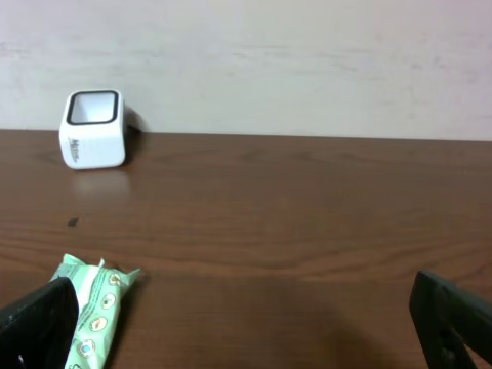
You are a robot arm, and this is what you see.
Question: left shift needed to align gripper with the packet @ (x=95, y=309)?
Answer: Yes

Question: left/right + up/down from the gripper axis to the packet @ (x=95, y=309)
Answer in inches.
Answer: Left 4.3 in and down 4.7 in

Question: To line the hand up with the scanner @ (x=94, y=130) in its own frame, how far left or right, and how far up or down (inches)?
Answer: Left 7.9 in and down 2.1 in

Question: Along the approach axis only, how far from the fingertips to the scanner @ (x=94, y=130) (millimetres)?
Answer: 371 mm

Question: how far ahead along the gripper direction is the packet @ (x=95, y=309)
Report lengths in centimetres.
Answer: 11.5 cm

